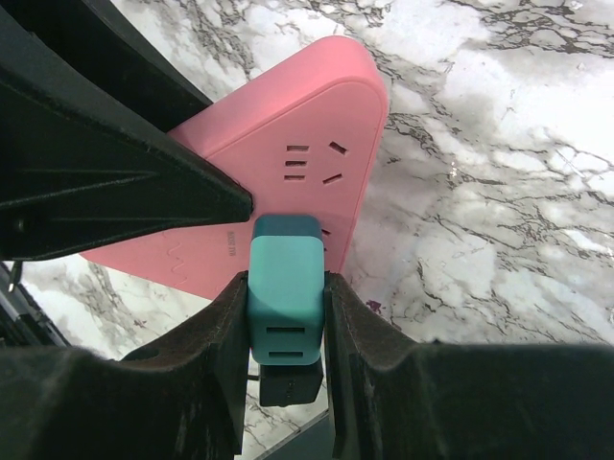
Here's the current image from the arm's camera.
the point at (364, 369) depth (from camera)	6.6 cm
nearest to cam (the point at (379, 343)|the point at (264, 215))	the point at (379, 343)
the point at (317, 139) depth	12.5 cm
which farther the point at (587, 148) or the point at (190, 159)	the point at (587, 148)
